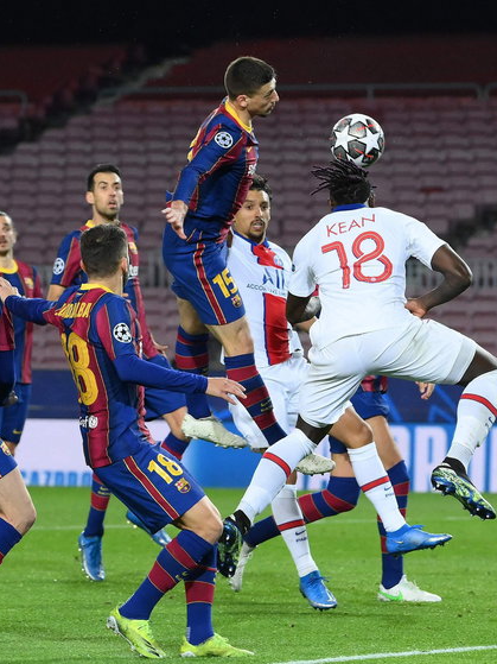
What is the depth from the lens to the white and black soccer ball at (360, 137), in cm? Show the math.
Edges: (358, 112), (358, 166)
Physical span across the view ≈ 28.3 cm
Span in the image = 166 - 112 = 54 px
Focal length ≈ 2900 px
Distance = focal length × physical span / span in the image = 2900 × 28.3 / 54 = 1519.8 cm
